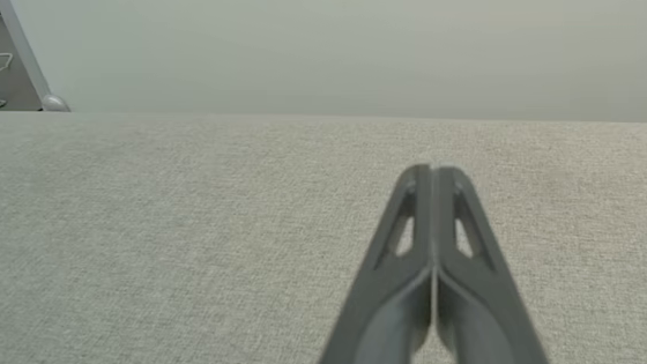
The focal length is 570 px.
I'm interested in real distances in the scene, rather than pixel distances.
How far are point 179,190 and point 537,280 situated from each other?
0.232 metres

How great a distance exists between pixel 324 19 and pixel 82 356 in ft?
1.265

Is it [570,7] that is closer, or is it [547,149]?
[547,149]

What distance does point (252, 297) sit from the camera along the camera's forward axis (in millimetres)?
296

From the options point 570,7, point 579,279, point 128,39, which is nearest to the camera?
point 579,279

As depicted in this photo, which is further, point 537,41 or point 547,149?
point 537,41

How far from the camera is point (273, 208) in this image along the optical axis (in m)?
0.352

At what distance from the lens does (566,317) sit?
25.0 cm

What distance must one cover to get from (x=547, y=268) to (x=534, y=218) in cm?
3.8

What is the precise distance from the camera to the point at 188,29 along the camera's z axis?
630mm

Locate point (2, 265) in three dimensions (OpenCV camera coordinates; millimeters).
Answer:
(-179, 46, 354)

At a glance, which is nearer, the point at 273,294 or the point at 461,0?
the point at 273,294

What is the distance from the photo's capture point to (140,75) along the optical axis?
689 mm

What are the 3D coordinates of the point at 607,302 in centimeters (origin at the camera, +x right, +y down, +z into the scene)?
(13.1, 5.7, 25.2)

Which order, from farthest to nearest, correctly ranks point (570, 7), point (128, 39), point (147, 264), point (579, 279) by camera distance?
point (128, 39) > point (570, 7) > point (147, 264) > point (579, 279)

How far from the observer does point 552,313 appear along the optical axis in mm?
253

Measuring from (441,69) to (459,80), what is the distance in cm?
2.0

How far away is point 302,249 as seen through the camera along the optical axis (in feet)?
1.041

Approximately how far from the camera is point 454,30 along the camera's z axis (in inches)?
20.56

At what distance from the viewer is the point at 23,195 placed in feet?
1.363

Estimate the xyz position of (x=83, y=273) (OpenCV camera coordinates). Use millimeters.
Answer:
(-128, 49, 335)

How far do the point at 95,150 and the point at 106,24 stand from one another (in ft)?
0.885

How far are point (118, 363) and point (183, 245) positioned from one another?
0.250 ft
